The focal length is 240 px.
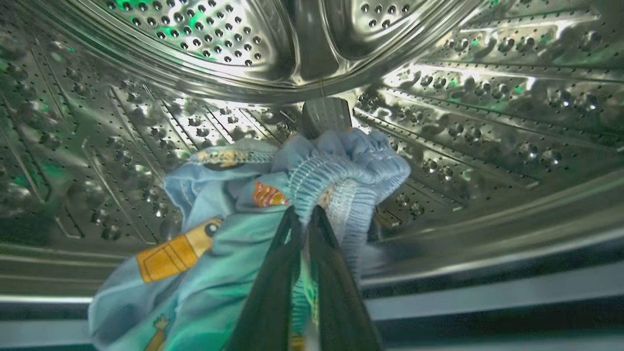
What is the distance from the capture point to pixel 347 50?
12.20 inches

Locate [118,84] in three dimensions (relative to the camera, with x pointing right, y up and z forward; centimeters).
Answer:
(-21.9, 9.9, 26.8)

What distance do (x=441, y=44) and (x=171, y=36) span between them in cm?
31.4

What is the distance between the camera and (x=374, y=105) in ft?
1.04

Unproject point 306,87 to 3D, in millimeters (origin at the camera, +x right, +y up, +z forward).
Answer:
(-4, 117, 340)

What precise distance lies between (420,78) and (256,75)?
20.9cm

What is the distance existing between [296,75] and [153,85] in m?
0.18

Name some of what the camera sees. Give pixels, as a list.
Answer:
- light blue garment [219,233]

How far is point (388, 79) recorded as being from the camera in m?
0.31

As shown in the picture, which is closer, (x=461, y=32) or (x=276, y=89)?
(x=461, y=32)

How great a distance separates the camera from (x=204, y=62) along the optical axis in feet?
1.00

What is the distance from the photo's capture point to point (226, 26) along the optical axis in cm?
27.7

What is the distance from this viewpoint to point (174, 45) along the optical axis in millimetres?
284

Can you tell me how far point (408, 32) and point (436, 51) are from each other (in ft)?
0.14

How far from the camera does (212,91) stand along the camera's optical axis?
319 mm

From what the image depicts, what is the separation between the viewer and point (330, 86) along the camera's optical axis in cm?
34.0
